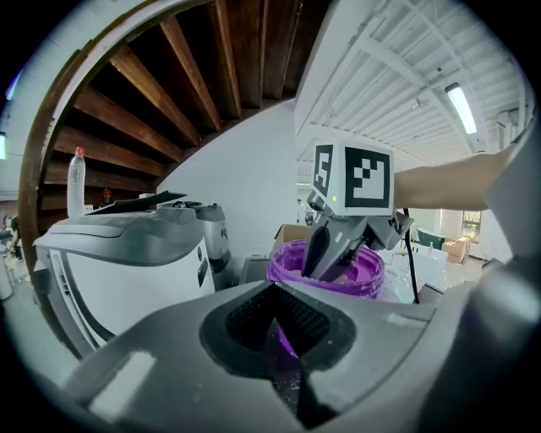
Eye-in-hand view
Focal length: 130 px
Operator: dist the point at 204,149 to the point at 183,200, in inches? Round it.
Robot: Straight line: 24 in.
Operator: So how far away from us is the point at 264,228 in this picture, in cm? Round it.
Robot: Maybe 146 cm.
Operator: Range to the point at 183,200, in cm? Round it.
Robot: Somewhere near 127 cm.
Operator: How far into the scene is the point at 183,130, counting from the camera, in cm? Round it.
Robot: Roughly 85 cm.
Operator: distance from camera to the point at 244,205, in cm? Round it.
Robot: Depth: 138 cm.
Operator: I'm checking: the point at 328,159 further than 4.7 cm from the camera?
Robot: Yes
